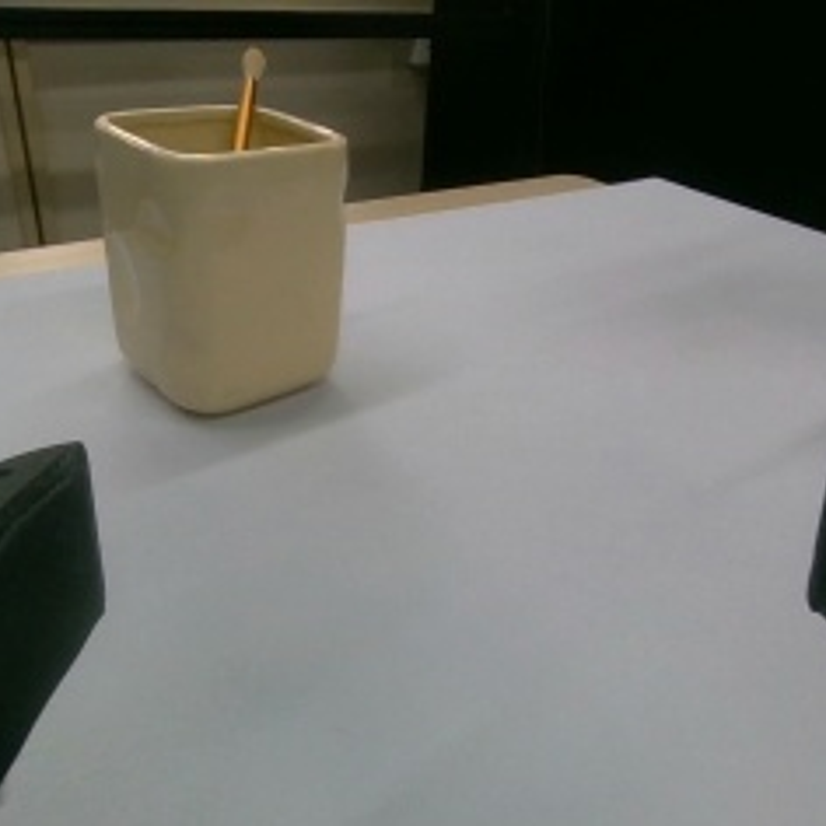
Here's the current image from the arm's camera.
Roughly how long would you say the cup @ (218,264) is?
Answer:
around 138 mm
Jaw opening for the cup @ (218,264)?
Answer:
around 95 mm
From where this photo was taken, how far away is the cup @ (218,264)?
Answer:
around 282 mm
